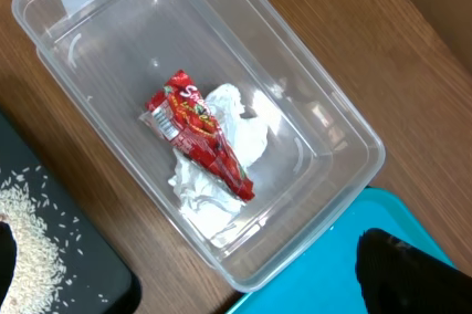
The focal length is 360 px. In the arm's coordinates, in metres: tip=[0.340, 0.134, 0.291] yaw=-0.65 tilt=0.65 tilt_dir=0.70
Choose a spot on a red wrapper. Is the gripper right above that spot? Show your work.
Red wrapper: pixel (182, 121)
Going straight down, the gripper lands at: (139, 195)
Gap right in the image ≈ 0.035 m
Gap up in the image ≈ 0.071 m
Image right, in the arm's axes = (cos(yaw), sin(yaw)) = (cos(-0.65), sin(-0.65)) = (0.796, -0.605)
Image up, in the arm's axes = (-sin(yaw), cos(yaw)) = (0.605, 0.796)
Move = gap right × image right + gap up × image up = 0.035 × (0.796, -0.605) + 0.071 × (0.605, 0.796) = (0.071, 0.035) m
Target = tip + move = (0.340, 0.134) + (0.071, 0.035) = (0.411, 0.169) m
Distance to move = √(0.071² + 0.035²) = 0.079 m
Lined up (within 0.02 m)? 0.079 ≥ 0.02, so no
